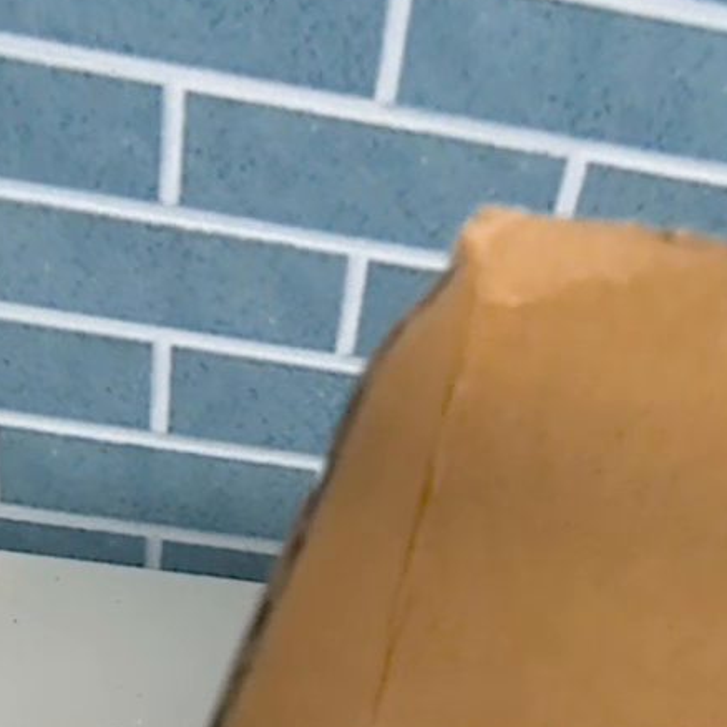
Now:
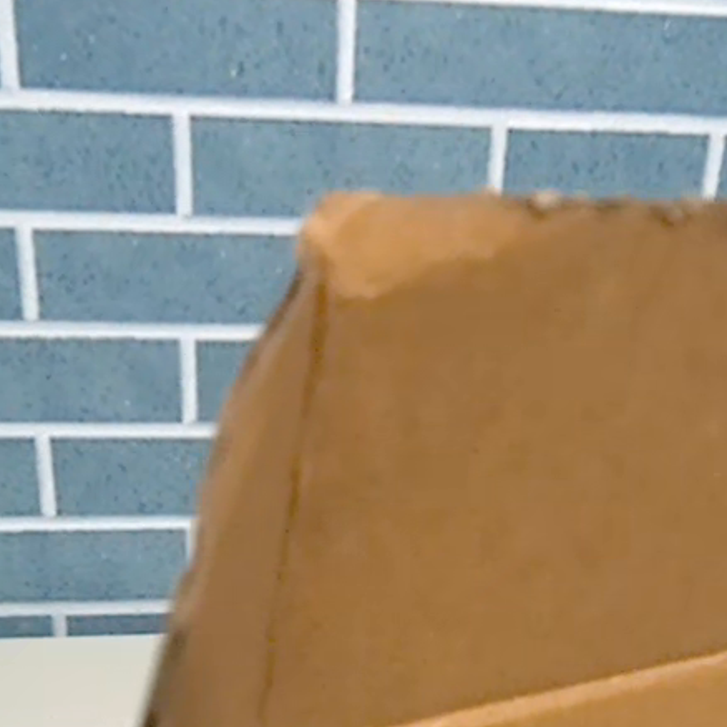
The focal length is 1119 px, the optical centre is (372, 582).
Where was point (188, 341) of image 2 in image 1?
[358, 258]
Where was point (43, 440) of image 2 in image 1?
[163, 347]
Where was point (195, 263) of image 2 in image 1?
[386, 165]
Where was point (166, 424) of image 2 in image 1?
[315, 352]
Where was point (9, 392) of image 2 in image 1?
[129, 285]
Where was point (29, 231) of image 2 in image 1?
[180, 92]
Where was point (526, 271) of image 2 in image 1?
moved
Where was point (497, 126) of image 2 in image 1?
out of view
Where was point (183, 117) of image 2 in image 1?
out of view
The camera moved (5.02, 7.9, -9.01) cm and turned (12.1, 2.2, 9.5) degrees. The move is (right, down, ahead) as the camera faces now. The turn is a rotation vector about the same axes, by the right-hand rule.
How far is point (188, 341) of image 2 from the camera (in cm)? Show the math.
In image 1: (358, 258)
Lens distortion: small, but non-square pixels can throw off triangulation
Estimated depth ≈ 47.7 cm
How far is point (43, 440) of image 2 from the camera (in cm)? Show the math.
In image 1: (163, 347)
Lens distortion: small, but non-square pixels can throw off triangulation
Estimated depth ≈ 48.8 cm
